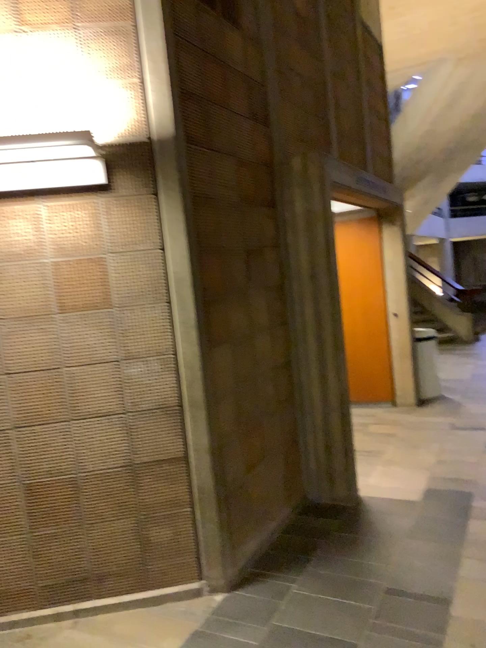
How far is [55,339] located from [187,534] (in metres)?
1.14

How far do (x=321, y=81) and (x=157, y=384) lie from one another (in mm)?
3030

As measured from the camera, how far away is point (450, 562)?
8.99ft

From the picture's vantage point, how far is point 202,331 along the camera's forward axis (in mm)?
2574

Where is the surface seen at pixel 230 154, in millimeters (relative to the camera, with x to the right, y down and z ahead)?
(-63, -893, 2965)

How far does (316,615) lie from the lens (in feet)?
7.97

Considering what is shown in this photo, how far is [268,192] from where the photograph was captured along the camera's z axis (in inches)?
133

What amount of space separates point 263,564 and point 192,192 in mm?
1960

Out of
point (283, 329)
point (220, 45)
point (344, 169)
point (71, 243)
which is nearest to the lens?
point (71, 243)

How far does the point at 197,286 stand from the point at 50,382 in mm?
817

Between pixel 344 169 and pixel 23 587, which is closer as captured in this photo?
pixel 23 587

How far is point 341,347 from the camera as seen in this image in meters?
3.56

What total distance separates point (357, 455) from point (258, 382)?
164 centimetres

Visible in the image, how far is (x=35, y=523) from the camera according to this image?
2.55 metres

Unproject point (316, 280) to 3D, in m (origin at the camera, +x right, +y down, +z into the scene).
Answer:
(0.47, -0.23, 3.43)

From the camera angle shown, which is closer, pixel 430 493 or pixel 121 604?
pixel 121 604

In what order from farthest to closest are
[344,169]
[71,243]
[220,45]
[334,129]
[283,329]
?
[334,129]
[344,169]
[283,329]
[220,45]
[71,243]

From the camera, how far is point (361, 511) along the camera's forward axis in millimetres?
3379

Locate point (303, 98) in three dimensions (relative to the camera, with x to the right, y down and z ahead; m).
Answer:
(0.45, -1.60, 3.96)

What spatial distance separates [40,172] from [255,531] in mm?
2155

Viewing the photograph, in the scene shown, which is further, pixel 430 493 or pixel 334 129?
pixel 334 129

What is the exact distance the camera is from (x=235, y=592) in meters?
2.64

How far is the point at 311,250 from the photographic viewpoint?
3410 mm
